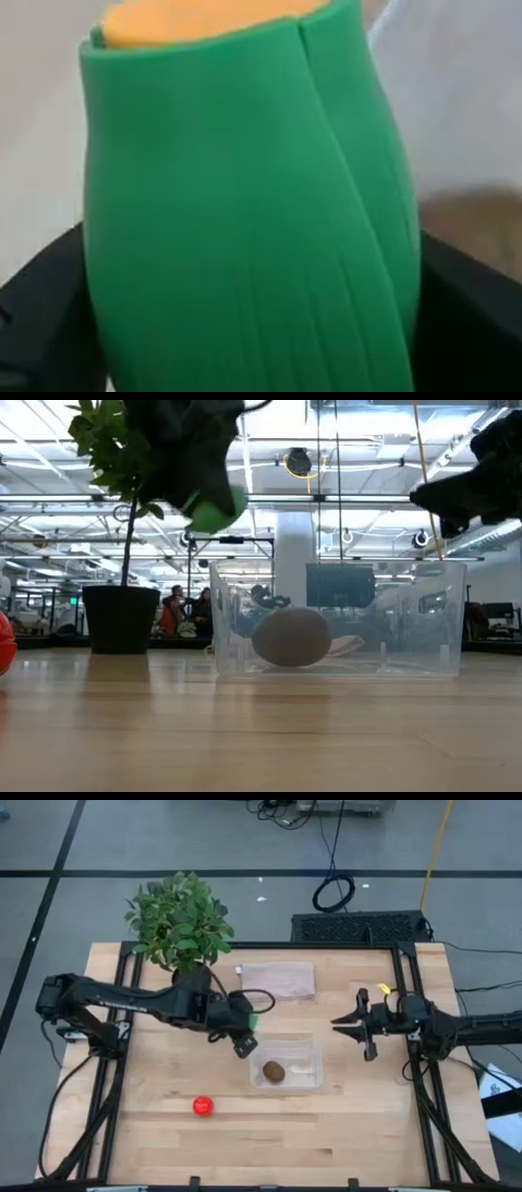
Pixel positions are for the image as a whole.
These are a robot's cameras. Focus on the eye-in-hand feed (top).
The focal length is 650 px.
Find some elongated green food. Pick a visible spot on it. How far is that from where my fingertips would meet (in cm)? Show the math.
Where the fingertips would meet: at (266, 259), depth ~ 11.0 cm
Elongated green food: at (243, 260), depth ~ 6.4 cm
Forward = object depth - fingertip depth = 6.4 - 11.0 = -4.6 cm
Right of the fingertips ~ -0.7 cm
Down from the fingertips ~ -0.8 cm
Straight-line distance = sqrt(forward**2 + right**2 + down**2) = sqrt((-4.6)**2 + (-0.7)**2 + (-0.8)**2) = 4.7 cm
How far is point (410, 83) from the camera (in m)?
0.293
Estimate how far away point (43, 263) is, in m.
0.087
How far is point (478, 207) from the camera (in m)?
0.236
